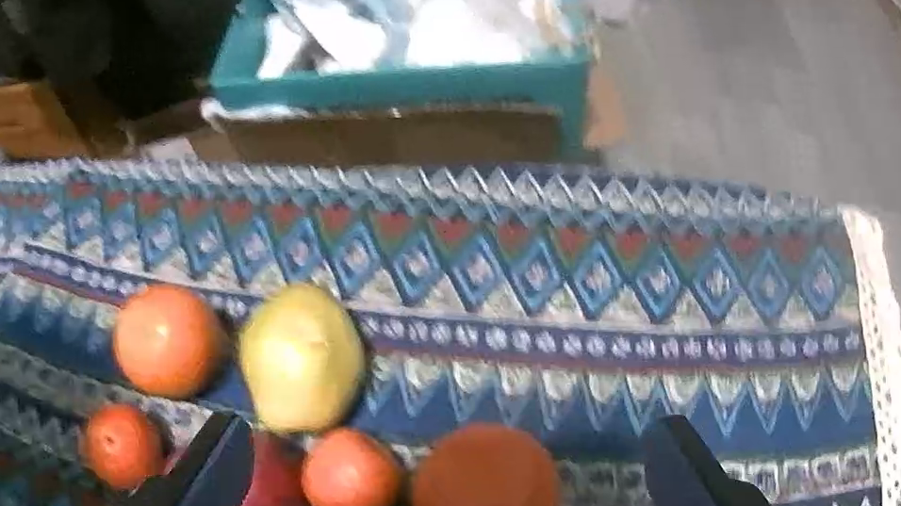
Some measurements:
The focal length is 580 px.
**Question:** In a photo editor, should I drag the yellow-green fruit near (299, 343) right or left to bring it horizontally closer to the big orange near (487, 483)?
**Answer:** right

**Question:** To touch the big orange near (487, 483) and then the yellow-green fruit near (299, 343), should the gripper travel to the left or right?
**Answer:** left

